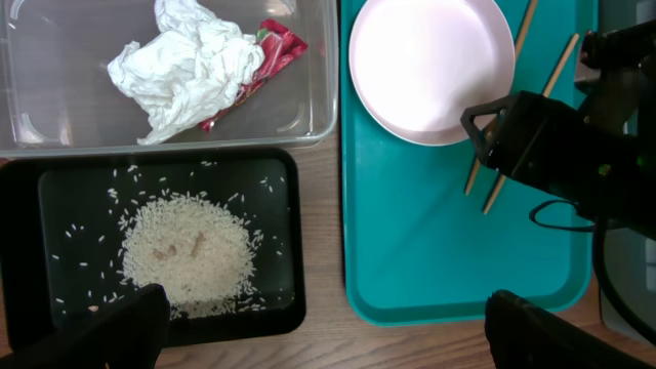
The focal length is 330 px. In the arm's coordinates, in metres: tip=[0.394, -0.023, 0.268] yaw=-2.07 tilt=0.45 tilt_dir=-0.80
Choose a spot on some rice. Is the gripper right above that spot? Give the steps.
Rice: at (201, 268)
Where the gripper would land: (292, 208)
Gap right in the picture: about -0.096 m
Gap up in the picture: about -0.064 m
Picture right, in the arm's axes = (cos(yaw), sin(yaw)) = (cos(-2.07), sin(-2.07)) = (-0.479, -0.878)
Picture up, in the arm's axes = (-sin(yaw), cos(yaw)) = (0.878, -0.479)
Move = gap right * picture right + gap up * picture up = -0.096 * (-0.479, -0.878) + (-0.064) * (0.878, -0.479) = (-0.010, 0.115) m
New position = tip + move = (0.394, -0.023) + (-0.010, 0.115) = (0.384, 0.092) m
Distance to move = sqrt((-0.010)^2 + 0.115^2) = 0.115 m
Lined up (within 0.02 m)? 0.115 >= 0.02, so no
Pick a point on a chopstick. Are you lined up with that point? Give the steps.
Chopstick: at (557, 73)
Where the gripper would land: (292, 208)
Gap right in the picture: about 0.310 m
Gap up in the picture: about 0.161 m
Picture right, in the arm's axes = (cos(yaw), sin(yaw)) = (cos(-2.07), sin(-2.07)) = (-0.479, -0.878)
Picture up, in the arm's axes = (-sin(yaw), cos(yaw)) = (0.878, -0.479)
Move = gap right * picture right + gap up * picture up = 0.310 * (-0.479, -0.878) + 0.161 * (0.878, -0.479) = (-0.007, -0.349) m
New position = tip + move = (0.394, -0.023) + (-0.007, -0.349) = (0.387, -0.372) m
Distance to move = sqrt((-0.007)^2 + (-0.349)^2) = 0.349 m
Lined up (within 0.02 m)? 0.349 >= 0.02, so no
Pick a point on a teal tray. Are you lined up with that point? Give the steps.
Teal tray: at (436, 254)
Where the gripper would land: (292, 208)
Gap right in the picture: about 0.168 m
Gap up in the picture: about -0.054 m
Picture right, in the arm's axes = (cos(yaw), sin(yaw)) = (cos(-2.07), sin(-2.07)) = (-0.479, -0.878)
Picture up, in the arm's axes = (-sin(yaw), cos(yaw)) = (0.878, -0.479)
Move = gap right * picture right + gap up * picture up = 0.168 * (-0.479, -0.878) + (-0.054) * (0.878, -0.479) = (-0.128, -0.122) m
New position = tip + move = (0.394, -0.023) + (-0.128, -0.122) = (0.266, -0.145) m
Distance to move = sqrt((-0.128)^2 + (-0.122)^2) = 0.177 m
Lined up (within 0.02 m)? 0.177 >= 0.02, so no
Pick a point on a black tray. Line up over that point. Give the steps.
Black tray: at (53, 189)
Where the gripper would land: (292, 208)
Gap right in the picture: about -0.240 m
Gap up in the picture: about 0.020 m
Picture right, in the arm's axes = (cos(yaw), sin(yaw)) = (cos(-2.07), sin(-2.07)) = (-0.479, -0.878)
Picture up, in the arm's axes = (-sin(yaw), cos(yaw)) = (0.878, -0.479)
Move = gap right * picture right + gap up * picture up = -0.240 * (-0.479, -0.878) + 0.020 * (0.878, -0.479) = (0.133, 0.201) m
New position = tip + move = (0.394, -0.023) + (0.133, 0.201) = (0.527, 0.178) m
Distance to move = sqrt(0.133^2 + 0.201^2) = 0.241 m
Lined up before moving (within 0.02 m)? 0.241 >= 0.02, so no
